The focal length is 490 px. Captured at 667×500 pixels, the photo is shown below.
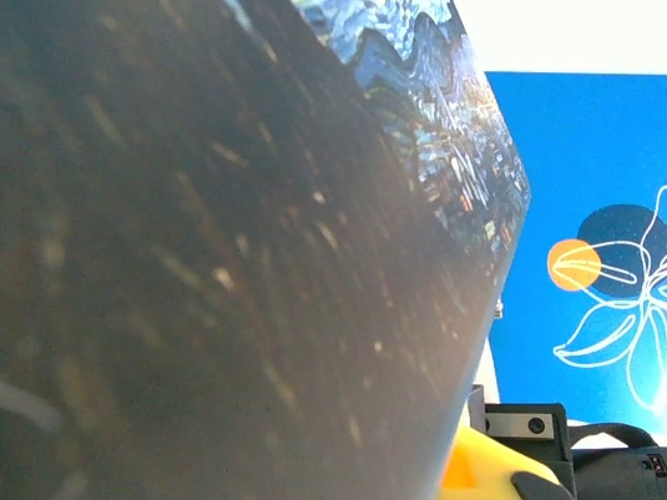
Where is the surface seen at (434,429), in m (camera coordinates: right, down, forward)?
(0.014, 0.025, 0.069)

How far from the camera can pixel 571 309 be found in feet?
1.941

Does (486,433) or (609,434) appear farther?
(609,434)

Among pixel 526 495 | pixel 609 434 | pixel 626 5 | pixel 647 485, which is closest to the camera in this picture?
pixel 526 495

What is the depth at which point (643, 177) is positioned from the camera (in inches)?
22.22

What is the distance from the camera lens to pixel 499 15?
59.5cm

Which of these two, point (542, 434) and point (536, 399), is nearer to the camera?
point (542, 434)

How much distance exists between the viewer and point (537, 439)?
18.2 cm

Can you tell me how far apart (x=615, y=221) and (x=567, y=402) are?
226 mm

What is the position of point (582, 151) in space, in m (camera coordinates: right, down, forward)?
(0.298, -0.118, 0.580)

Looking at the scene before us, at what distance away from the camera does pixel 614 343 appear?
58.1 cm

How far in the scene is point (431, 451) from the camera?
0.067 metres

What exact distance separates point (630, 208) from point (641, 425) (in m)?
0.256

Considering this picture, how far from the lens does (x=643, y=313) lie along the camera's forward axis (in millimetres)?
571

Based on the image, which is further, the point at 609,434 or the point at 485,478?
the point at 609,434

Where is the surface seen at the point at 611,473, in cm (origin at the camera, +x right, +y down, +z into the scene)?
(12.6, 10.1, 22.3)

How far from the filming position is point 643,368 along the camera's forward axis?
573mm

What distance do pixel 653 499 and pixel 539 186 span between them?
17.35 inches

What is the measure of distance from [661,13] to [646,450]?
541 mm

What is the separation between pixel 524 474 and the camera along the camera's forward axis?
63mm

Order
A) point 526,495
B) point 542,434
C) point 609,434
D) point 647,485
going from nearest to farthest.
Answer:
point 526,495, point 542,434, point 647,485, point 609,434

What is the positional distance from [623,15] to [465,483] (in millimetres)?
667

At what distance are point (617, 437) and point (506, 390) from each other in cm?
39.4
